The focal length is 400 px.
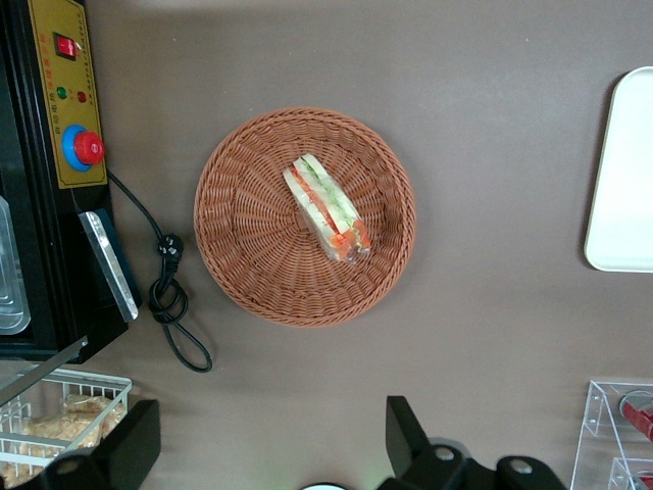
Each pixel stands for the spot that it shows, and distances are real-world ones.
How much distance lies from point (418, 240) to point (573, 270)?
22.6cm

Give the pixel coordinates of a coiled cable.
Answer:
[167,305]

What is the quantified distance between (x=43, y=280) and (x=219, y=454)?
0.405 metres

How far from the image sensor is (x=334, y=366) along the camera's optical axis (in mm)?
623

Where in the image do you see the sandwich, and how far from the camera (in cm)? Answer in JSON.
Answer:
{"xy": [327, 206], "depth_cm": 46.2}

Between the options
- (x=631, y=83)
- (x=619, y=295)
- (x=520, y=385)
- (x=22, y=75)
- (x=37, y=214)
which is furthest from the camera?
(x=520, y=385)

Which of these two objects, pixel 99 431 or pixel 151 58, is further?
pixel 99 431

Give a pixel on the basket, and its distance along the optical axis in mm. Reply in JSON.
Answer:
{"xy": [245, 255], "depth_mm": 579}

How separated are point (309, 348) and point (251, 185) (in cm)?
26.5

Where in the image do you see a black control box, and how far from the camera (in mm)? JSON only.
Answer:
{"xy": [61, 92], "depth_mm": 482}

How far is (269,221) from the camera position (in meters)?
0.567

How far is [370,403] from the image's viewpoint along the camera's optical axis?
2.076 ft

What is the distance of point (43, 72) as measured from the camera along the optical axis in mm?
451

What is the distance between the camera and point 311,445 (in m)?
0.658

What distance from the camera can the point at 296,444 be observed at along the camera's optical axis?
2.165 ft

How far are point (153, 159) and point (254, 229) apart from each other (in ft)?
0.586

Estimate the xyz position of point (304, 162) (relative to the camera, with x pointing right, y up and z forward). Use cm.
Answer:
(-3.2, 11.4, 51.6)

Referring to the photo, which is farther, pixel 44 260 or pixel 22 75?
pixel 44 260

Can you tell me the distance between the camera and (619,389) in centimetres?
59.7

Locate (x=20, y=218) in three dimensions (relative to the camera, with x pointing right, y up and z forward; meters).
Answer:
(-0.362, 0.036, 0.461)

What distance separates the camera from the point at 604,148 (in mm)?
522
